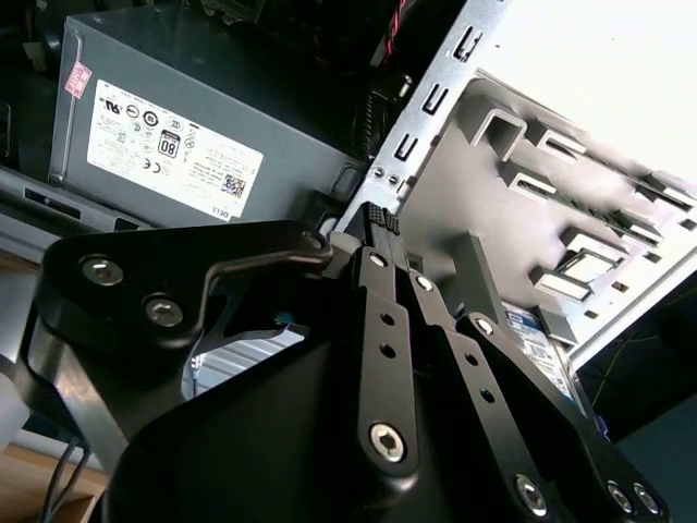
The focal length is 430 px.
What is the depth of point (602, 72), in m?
0.313
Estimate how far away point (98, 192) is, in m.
0.215
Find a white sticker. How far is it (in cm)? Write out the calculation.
Location: (148, 146)
Opposite edges: (92, 120), (250, 190)
Apparent size = √((250 − 92)² + (190 − 120)²) = 173 px
Actual size ≈ 7.7 cm
Depth = focal length × actual size ÷ apparent size = 430 × 7.7 ÷ 173 = 19.1 cm
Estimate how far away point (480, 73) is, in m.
0.320
